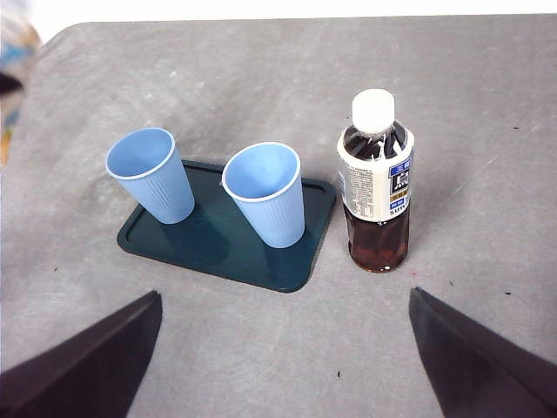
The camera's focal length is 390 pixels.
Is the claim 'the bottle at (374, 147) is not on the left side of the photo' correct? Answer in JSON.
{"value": "yes"}
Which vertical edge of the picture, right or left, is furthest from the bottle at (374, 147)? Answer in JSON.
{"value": "left"}
